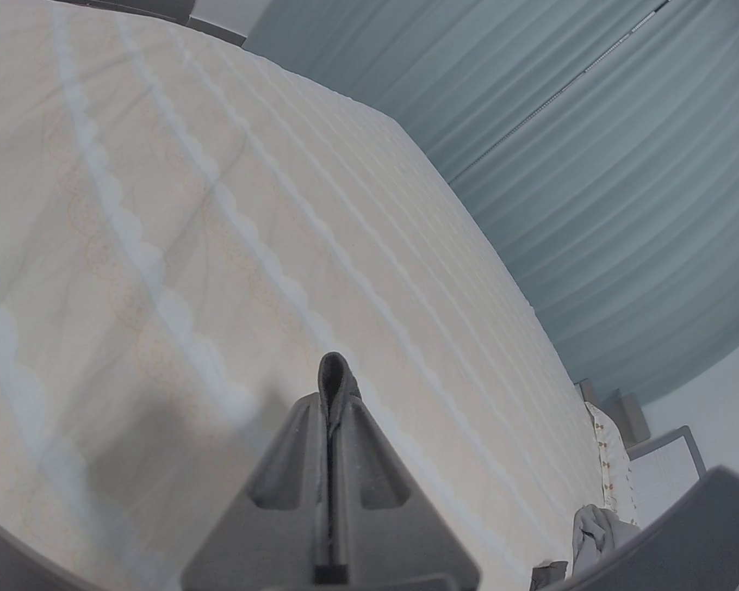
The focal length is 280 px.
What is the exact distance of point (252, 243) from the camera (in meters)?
0.179

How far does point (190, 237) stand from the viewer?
0.471 ft

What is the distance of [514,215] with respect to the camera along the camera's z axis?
122.1 cm

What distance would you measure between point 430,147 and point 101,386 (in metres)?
1.449

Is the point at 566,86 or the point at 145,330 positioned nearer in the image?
the point at 145,330

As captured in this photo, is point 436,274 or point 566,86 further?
point 566,86

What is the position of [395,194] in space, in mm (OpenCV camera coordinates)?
(47, -169, 458)

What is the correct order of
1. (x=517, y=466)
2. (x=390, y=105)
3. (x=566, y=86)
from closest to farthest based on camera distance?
1. (x=517, y=466)
2. (x=566, y=86)
3. (x=390, y=105)

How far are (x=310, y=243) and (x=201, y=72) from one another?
9.76 inches

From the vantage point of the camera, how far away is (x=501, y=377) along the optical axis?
412mm

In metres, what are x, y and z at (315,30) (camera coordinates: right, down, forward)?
(-0.268, -1.520, 1.179)

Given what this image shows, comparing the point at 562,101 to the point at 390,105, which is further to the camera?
the point at 390,105

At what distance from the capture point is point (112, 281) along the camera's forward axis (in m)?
0.100

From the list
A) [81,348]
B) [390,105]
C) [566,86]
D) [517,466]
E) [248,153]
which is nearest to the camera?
[81,348]

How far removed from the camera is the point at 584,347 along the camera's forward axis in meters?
1.328

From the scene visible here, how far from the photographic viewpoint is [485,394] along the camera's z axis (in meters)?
0.343

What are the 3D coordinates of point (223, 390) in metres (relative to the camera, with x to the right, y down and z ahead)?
(-0.069, 0.048, 0.124)

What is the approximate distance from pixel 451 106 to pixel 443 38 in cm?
34.7

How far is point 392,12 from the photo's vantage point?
39.63 inches

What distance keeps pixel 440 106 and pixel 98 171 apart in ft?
4.640

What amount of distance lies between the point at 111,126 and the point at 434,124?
54.19 inches

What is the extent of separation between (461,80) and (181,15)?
5.352 ft

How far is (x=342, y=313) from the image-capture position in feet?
0.709
